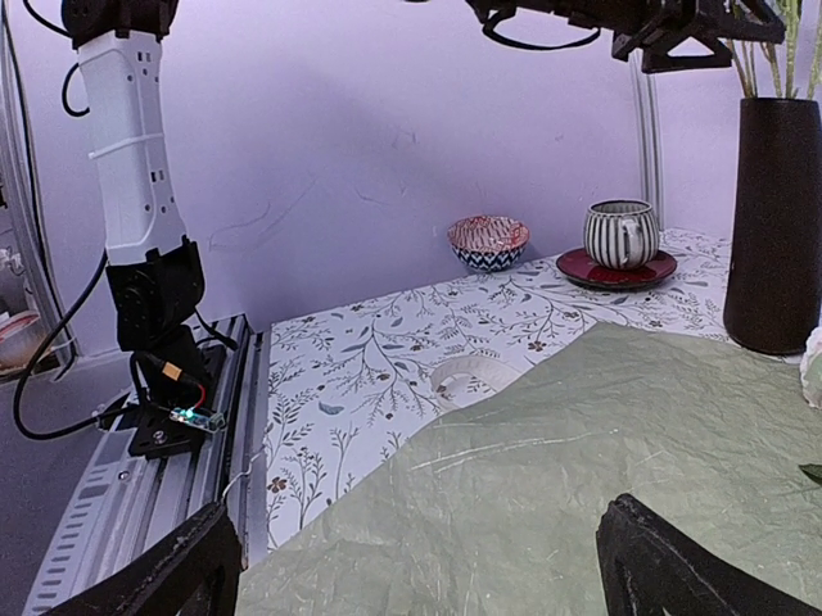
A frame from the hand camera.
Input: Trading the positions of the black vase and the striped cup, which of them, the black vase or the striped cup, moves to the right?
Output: the striped cup
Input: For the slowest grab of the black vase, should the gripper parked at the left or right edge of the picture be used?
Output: left
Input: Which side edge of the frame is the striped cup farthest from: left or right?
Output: left
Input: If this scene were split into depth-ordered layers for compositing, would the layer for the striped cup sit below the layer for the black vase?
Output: yes
